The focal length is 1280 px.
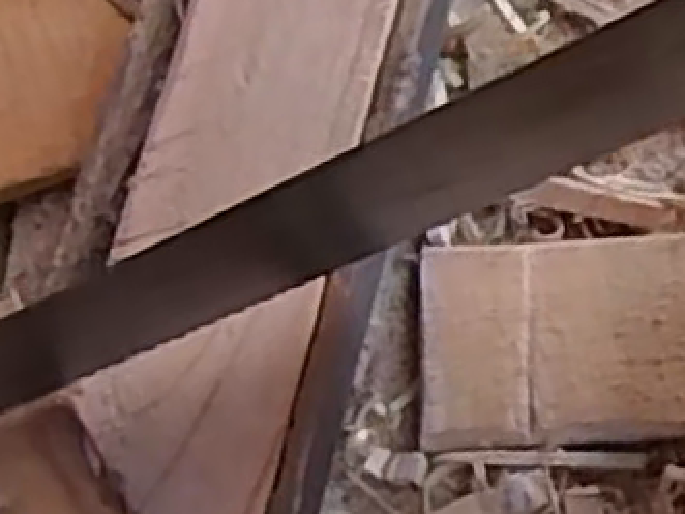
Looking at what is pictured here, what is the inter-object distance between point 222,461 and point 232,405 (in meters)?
0.01

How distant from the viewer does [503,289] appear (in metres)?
0.38

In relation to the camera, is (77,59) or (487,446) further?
(77,59)

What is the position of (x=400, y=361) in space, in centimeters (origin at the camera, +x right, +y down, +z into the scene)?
(1.8, 3.2, 39.1)

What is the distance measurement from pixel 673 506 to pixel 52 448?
17.4 cm

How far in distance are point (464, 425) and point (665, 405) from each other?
58mm

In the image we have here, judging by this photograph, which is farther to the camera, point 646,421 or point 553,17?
point 553,17

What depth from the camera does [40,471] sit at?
0.32 metres

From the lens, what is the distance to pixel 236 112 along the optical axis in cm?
35.7

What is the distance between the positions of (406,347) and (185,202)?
89 millimetres

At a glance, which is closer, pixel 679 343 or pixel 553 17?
pixel 679 343

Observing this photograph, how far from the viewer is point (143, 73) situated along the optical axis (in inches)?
14.83

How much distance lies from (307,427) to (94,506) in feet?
0.18

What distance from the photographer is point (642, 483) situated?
37.0cm

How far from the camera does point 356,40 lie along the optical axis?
36.5 centimetres

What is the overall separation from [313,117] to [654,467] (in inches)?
5.61

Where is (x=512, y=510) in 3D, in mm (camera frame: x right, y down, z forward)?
(48, 72, 361)

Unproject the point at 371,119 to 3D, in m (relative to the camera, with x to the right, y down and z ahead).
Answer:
(0.008, -0.038, 0.354)

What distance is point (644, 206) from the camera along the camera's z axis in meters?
0.39

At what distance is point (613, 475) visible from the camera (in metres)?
0.37

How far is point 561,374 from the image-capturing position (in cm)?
37.1
